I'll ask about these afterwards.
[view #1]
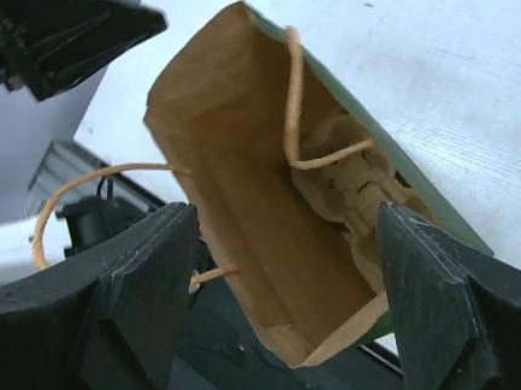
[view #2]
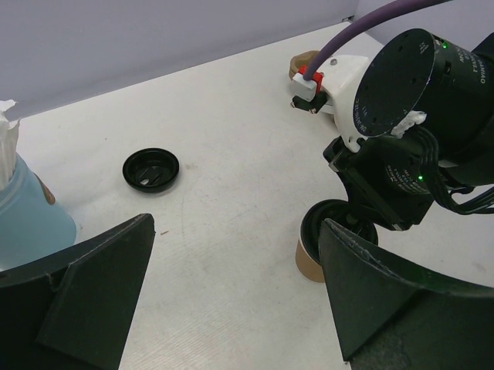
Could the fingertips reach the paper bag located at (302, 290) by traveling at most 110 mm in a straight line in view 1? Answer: No
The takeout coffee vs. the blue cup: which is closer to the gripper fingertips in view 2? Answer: The takeout coffee
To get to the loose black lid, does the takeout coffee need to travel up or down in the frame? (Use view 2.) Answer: Up
